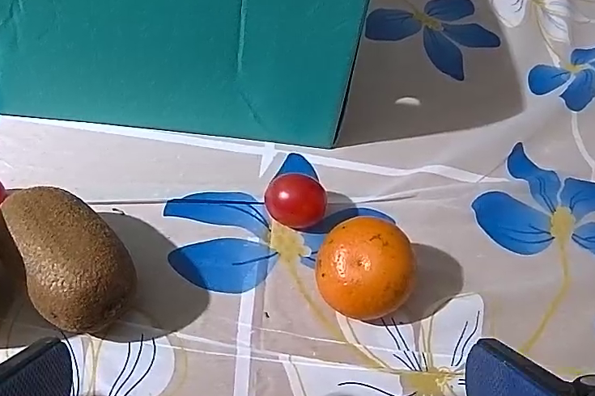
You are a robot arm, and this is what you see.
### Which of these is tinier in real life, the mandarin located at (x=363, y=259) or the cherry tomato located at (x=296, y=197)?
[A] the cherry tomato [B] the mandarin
A

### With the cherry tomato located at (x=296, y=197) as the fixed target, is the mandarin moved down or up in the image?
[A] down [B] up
B

